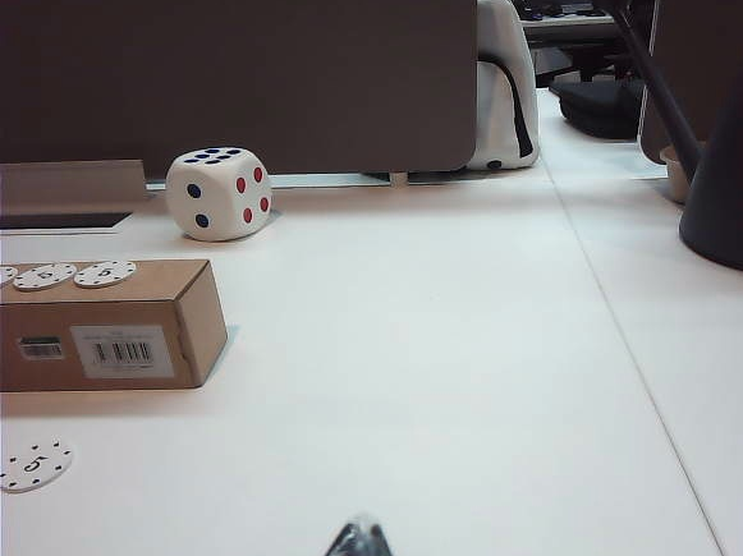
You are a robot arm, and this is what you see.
* **the white chip at x=35, y=467 L/R:** left
